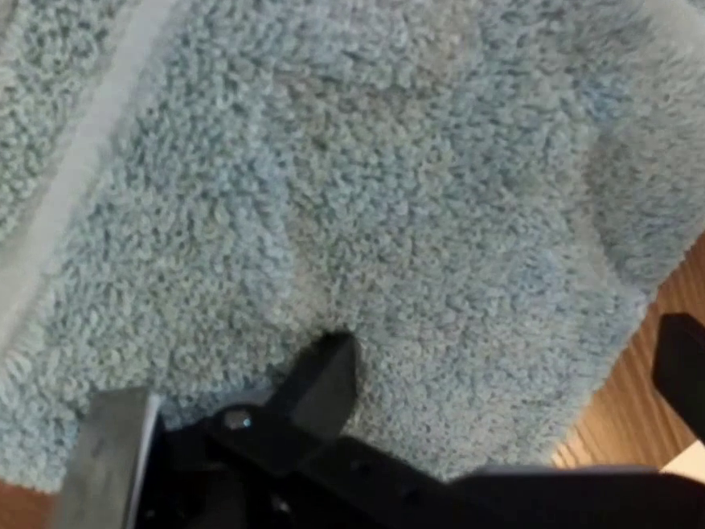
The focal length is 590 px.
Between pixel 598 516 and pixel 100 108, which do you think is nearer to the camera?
pixel 598 516

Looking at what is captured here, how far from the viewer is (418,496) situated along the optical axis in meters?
0.080

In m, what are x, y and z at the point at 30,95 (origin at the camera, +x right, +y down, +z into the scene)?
(-0.060, -0.032, 0.117)

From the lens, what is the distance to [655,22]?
0.432 ft

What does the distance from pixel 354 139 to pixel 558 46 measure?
5.3 cm

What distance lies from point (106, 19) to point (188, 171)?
1.23 inches

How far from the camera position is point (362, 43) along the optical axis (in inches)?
4.99

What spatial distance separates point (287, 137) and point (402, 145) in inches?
1.03

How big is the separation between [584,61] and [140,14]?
9.8 centimetres

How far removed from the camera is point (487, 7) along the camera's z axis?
13.2 cm

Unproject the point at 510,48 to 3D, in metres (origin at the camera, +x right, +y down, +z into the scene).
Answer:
(0.037, -0.050, 0.135)

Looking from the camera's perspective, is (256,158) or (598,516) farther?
(256,158)

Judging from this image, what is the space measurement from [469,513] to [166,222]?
0.086 metres

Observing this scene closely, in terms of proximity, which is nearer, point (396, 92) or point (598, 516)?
point (598, 516)

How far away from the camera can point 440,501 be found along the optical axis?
0.259ft

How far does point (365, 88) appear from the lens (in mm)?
132

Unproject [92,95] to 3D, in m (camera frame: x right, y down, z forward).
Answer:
(-0.050, -0.033, 0.120)

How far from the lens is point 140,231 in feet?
0.420

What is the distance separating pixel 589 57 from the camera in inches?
5.39

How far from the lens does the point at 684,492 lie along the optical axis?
3.36 inches

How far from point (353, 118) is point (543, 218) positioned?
56mm
